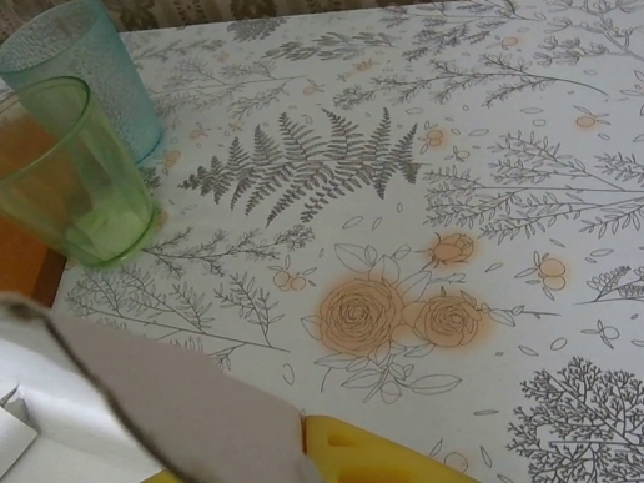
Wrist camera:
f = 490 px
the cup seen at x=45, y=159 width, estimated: 7 centimetres.
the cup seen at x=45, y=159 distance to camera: 23 centimetres.
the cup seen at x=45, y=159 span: 11 centimetres.
